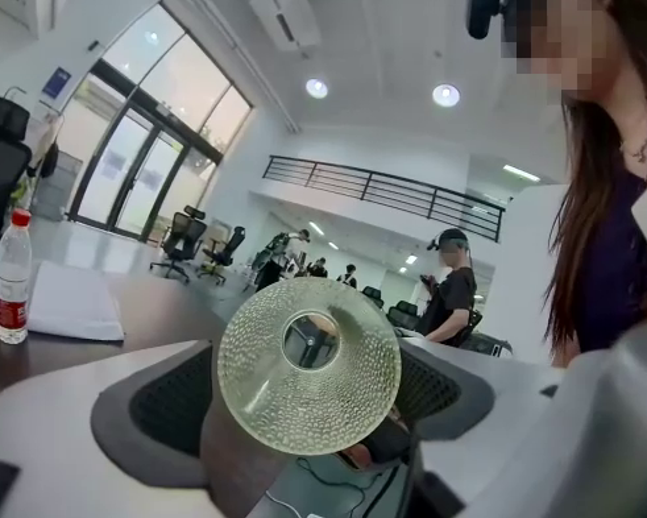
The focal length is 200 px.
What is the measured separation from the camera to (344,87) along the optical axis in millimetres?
3936

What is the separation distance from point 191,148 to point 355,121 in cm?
417.3

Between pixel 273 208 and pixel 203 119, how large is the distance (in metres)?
3.06

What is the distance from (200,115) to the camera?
10.429 ft

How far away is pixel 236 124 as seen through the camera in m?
4.06

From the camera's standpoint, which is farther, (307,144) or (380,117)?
(307,144)

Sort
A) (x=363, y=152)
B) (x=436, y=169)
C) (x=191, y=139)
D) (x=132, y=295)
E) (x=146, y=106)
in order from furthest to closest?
(x=363, y=152)
(x=436, y=169)
(x=191, y=139)
(x=146, y=106)
(x=132, y=295)

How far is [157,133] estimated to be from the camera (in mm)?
2592

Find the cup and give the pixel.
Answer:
[307, 367]

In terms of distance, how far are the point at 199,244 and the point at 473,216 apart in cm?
522.6

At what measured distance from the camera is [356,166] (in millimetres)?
4449

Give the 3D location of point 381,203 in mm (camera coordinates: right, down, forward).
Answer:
(1273, -1187, 4181)

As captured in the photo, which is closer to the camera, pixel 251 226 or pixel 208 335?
pixel 208 335

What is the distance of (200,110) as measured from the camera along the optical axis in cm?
311.7

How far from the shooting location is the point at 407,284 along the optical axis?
5.77m

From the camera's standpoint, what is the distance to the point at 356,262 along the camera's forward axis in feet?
20.27

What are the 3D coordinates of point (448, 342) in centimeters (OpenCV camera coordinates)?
(64.9, 43.2, 92.7)

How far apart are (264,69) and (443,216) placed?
523.9cm
